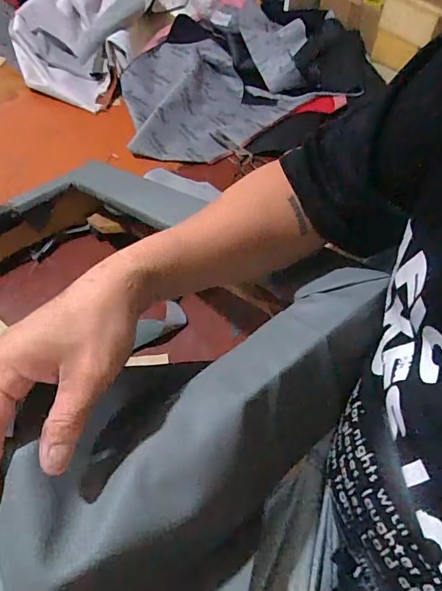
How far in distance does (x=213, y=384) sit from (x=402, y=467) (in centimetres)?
14.0

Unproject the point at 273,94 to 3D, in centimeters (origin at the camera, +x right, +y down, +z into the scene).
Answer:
(13.6, -52.3, 113.3)

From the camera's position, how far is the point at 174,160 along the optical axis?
3.273ft

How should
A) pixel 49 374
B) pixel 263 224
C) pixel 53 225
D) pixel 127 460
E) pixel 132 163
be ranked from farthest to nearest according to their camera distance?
pixel 132 163, pixel 53 225, pixel 263 224, pixel 127 460, pixel 49 374

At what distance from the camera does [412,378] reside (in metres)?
0.306

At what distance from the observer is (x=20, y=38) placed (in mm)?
1061

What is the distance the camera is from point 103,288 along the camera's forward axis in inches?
11.76

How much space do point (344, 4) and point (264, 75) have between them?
331mm

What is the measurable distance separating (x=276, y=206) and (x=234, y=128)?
76.4cm

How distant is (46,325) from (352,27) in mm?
1294

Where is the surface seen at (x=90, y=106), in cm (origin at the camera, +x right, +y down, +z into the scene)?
(-32.2, -46.6, 107.8)

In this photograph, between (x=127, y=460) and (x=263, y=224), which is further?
(x=263, y=224)

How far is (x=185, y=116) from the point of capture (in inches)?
41.04

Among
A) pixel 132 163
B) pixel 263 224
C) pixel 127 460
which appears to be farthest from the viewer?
pixel 132 163

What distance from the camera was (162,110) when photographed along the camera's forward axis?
1.018 m

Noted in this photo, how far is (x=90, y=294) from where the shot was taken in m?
0.296

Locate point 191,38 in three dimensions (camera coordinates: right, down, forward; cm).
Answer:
(-7.7, -67.9, 114.2)

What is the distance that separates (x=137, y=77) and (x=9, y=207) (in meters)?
0.542

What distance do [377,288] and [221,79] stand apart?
3.000ft

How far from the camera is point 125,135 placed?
3.596 ft

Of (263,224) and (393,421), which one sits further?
(263,224)

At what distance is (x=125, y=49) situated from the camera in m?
1.074

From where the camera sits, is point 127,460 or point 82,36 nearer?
point 127,460
